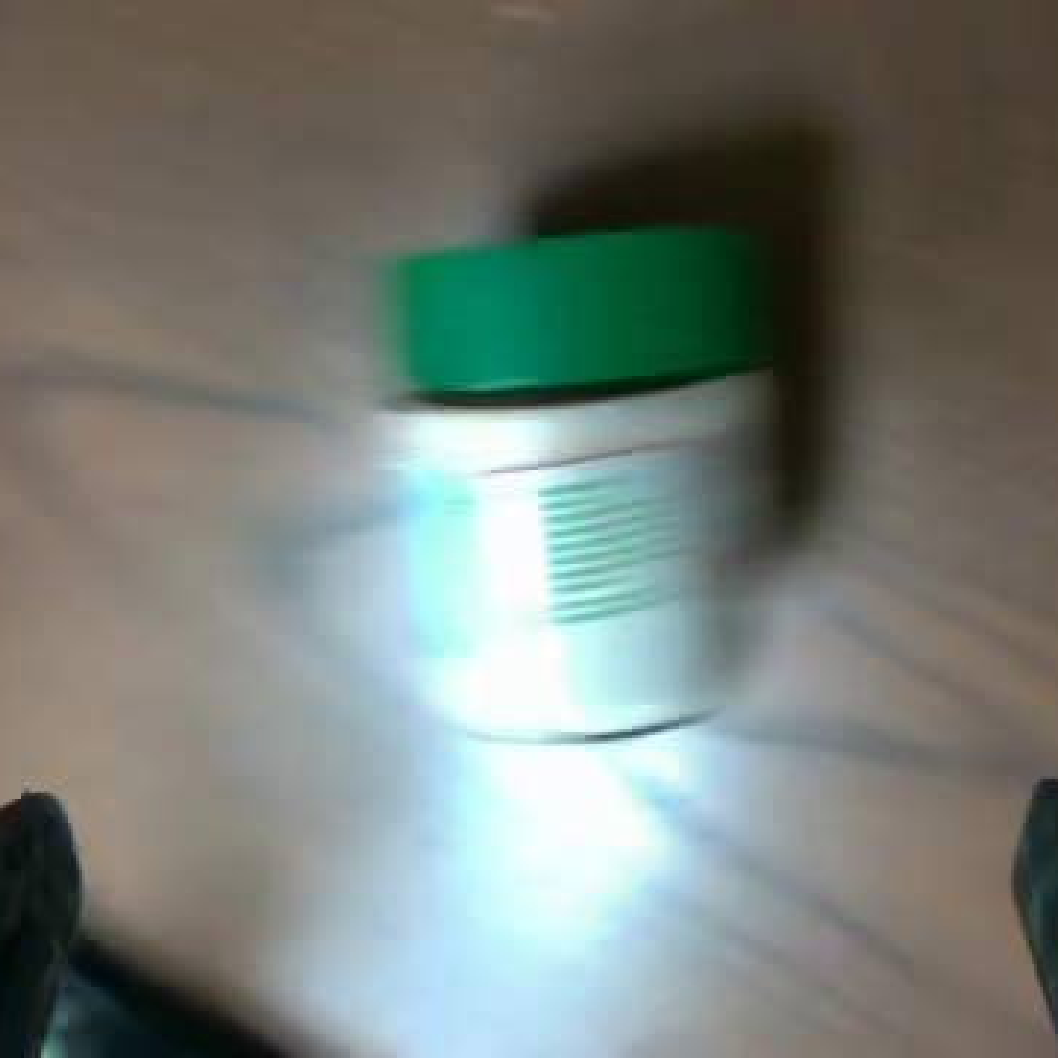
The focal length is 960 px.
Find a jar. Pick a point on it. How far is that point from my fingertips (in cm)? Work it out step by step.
Where the fingertips would meet: at (527, 875), depth ≈ 9.5 cm
Jar: at (580, 409), depth ≈ 15.5 cm
Ahead = object depth - fingertip depth = 15.5 - 9.5 = 6.0 cm
Right of the fingertips ≈ 0.9 cm
Down from the fingertips ≈ -5.3 cm
Distance = √(ahead² + right² + down²) = √(6.0² + 0.9² + (-5.3)²) = 8.1 cm
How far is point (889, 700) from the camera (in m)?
0.208
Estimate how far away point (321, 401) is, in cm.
23.3
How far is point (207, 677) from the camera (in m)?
0.268
